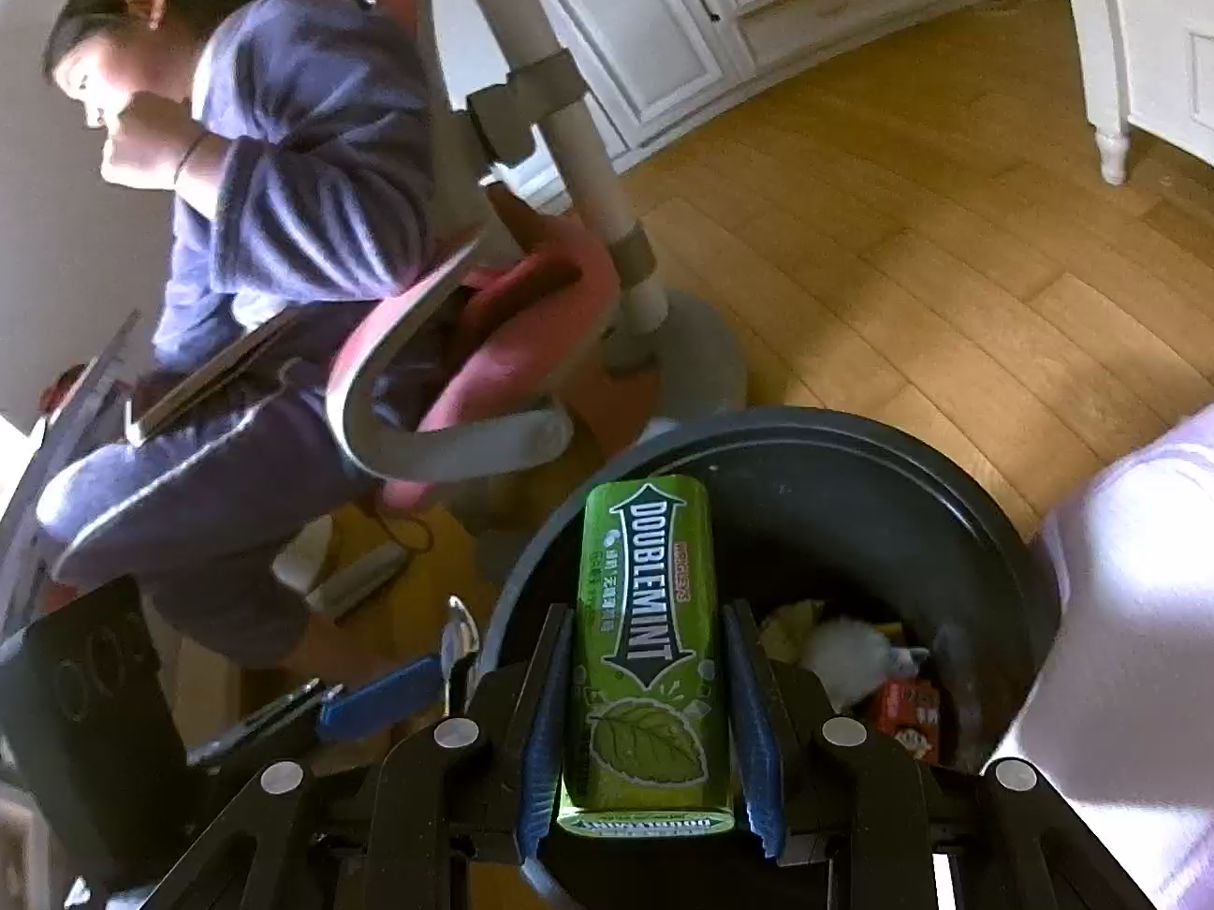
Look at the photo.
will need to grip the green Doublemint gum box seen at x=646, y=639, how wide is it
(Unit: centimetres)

Around 2.8 cm

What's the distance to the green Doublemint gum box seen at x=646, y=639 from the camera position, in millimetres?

Around 114 mm

